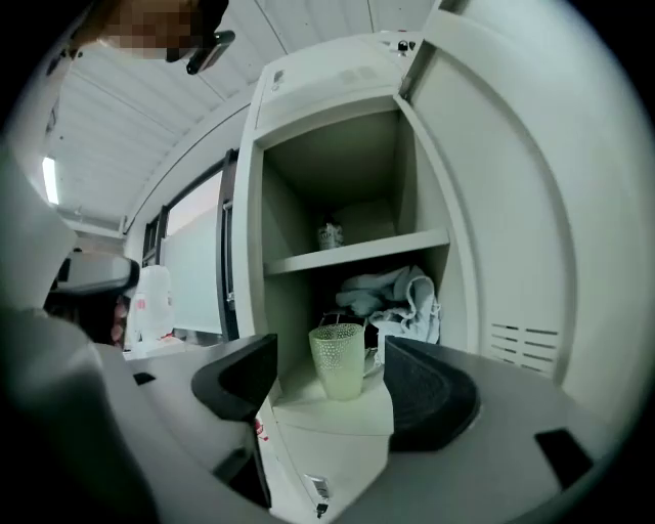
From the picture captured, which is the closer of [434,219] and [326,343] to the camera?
[326,343]

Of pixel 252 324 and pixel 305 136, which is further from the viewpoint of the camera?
pixel 305 136

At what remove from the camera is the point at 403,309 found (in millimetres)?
279

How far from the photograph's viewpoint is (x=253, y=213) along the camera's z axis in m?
0.206

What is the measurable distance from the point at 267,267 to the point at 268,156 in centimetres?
24.1

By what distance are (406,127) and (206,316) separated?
1.727 metres

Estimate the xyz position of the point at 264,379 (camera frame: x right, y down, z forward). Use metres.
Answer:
(-0.034, 0.065, 0.070)

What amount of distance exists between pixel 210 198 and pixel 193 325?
4.397 feet

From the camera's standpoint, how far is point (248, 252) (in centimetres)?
19.0

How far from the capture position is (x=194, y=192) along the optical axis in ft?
4.889

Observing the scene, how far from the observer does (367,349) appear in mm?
294

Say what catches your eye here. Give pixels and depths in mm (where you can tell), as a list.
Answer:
- open cabinet [339,83]
- cup [339,359]: 169 mm

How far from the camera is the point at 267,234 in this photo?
10.63 inches

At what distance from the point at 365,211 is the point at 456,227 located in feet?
1.469

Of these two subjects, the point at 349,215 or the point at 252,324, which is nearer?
the point at 252,324

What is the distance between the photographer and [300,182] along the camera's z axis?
1.268ft

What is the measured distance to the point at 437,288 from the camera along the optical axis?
0.226m

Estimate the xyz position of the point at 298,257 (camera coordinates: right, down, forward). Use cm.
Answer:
(-4.2, -0.7, 22.7)
